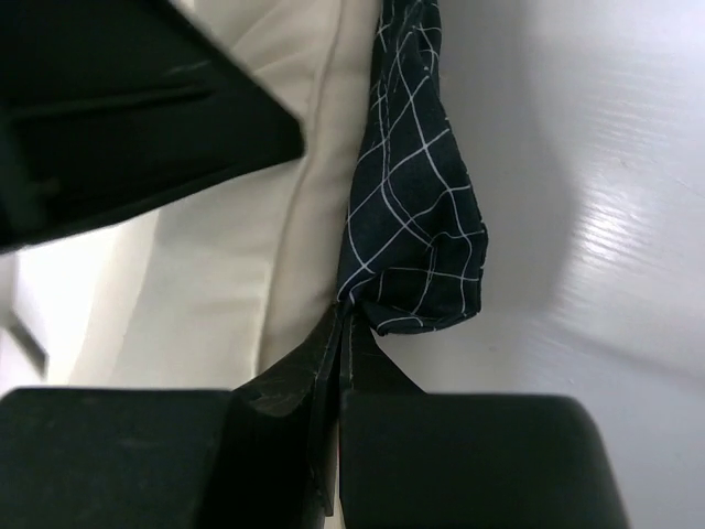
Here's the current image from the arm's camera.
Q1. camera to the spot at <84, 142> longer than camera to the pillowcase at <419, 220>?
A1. no

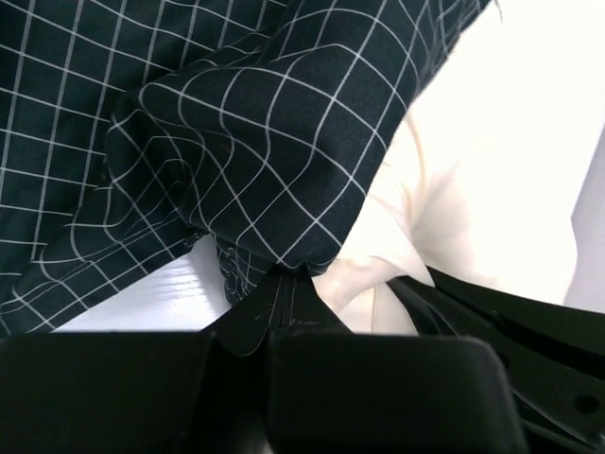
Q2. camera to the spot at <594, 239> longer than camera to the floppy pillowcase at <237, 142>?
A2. yes

